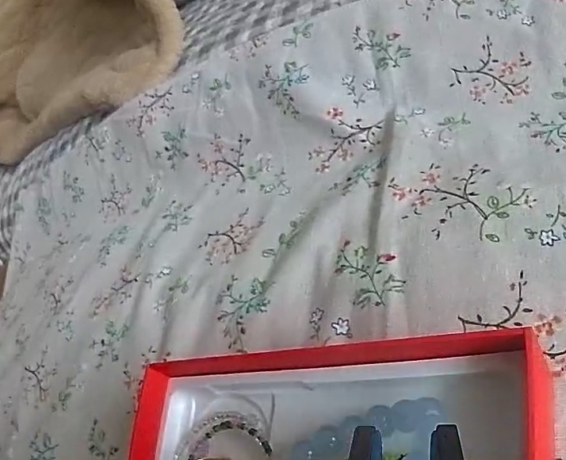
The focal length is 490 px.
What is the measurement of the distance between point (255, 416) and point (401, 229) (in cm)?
12.2

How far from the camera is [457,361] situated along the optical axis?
152 mm

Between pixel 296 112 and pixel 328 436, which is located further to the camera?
pixel 296 112

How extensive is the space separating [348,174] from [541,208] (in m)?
0.143

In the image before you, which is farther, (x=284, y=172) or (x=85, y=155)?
(x=85, y=155)

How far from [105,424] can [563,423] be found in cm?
28.8

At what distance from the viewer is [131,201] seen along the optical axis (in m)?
0.500

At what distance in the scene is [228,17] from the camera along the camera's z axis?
1.713 ft

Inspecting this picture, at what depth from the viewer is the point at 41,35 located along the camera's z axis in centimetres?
80.4

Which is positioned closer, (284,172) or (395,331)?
(395,331)

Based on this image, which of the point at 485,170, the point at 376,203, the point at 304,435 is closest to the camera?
the point at 304,435

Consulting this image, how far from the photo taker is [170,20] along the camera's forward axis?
1.571 ft

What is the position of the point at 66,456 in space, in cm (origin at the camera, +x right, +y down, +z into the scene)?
(-17.4, 15.7, 31.7)

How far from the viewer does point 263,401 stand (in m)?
0.204

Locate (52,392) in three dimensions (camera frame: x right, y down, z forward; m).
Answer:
(-0.202, 0.123, 0.364)

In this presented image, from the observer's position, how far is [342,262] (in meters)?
0.265

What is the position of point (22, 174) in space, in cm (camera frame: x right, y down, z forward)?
(-42.4, -10.4, 70.5)

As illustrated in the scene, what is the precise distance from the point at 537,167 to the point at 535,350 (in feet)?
0.464

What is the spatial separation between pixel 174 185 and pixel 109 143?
0.117m

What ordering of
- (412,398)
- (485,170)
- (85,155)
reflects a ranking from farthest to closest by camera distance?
(85,155) → (485,170) → (412,398)

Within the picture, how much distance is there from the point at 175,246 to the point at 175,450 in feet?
0.632

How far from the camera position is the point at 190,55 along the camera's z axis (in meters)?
0.492

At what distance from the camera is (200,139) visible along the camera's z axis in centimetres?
44.4
